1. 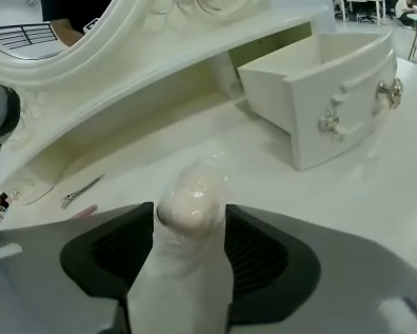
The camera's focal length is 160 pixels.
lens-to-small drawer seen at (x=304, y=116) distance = 9 centimeters
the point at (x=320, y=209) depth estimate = 10 centimeters
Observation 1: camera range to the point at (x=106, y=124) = 28 centimeters
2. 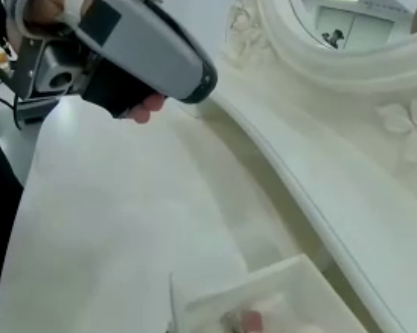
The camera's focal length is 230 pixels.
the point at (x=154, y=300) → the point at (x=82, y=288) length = 7 centimeters
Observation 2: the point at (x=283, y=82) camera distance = 37 centimeters
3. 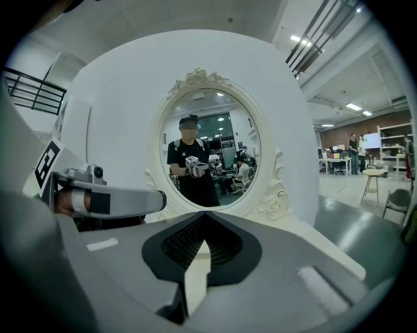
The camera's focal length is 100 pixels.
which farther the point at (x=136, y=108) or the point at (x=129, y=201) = The point at (x=136, y=108)
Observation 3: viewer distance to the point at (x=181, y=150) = 44 centimeters
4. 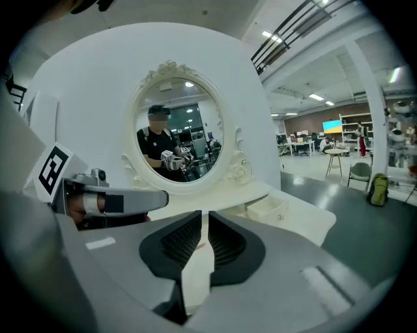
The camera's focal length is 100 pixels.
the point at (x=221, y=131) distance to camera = 51 centimeters
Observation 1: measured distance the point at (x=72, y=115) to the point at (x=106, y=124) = 11 centimeters
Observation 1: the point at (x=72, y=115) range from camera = 17 centimeters
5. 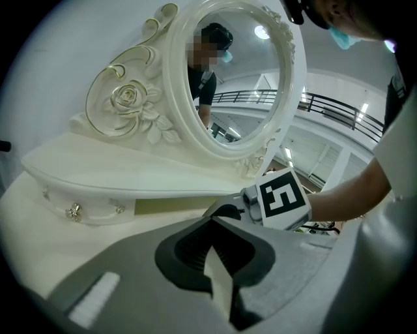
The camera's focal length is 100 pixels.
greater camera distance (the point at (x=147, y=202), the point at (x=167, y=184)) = The point at (x=147, y=202)
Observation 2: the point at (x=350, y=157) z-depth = 23 centimeters
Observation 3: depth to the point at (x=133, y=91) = 43 centimeters
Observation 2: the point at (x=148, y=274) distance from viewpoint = 21 centimeters
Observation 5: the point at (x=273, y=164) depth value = 412 centimeters
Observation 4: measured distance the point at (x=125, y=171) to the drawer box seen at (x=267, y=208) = 71 centimeters
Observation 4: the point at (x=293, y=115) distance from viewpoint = 354 centimeters
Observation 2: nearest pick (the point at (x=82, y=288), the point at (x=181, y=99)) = The point at (x=181, y=99)
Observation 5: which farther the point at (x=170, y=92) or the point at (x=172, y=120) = The point at (x=172, y=120)
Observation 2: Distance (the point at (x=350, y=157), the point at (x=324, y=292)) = 17 centimeters
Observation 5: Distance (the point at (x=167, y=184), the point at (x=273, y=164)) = 501 centimeters
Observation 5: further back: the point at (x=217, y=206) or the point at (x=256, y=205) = The point at (x=217, y=206)
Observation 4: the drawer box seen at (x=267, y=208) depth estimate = 40 centimeters
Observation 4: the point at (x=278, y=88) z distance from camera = 213 centimeters
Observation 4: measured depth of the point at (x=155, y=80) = 38 centimeters
